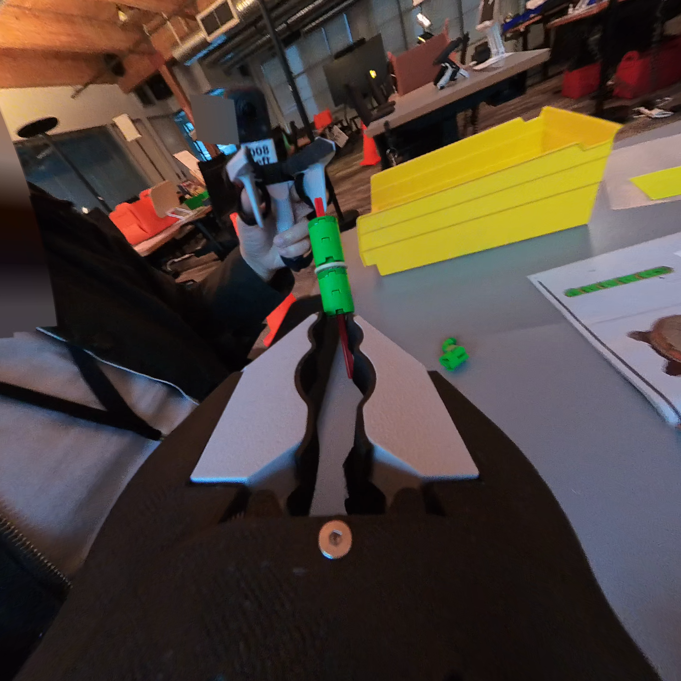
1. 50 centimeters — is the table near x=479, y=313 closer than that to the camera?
yes
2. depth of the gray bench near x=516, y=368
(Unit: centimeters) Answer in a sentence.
From where the picture was taken, the gray bench near x=516, y=368 is about 24.6 centimeters away.
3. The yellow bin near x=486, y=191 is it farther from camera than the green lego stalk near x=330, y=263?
yes
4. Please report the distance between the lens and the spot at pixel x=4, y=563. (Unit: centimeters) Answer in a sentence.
The camera sees the spot at pixel x=4, y=563 at a depth of 18.0 centimeters.
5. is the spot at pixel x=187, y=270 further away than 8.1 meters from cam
no
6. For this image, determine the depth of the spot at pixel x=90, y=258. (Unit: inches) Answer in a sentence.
Relative to the camera, the spot at pixel x=90, y=258 sits at a depth of 12.2 inches.
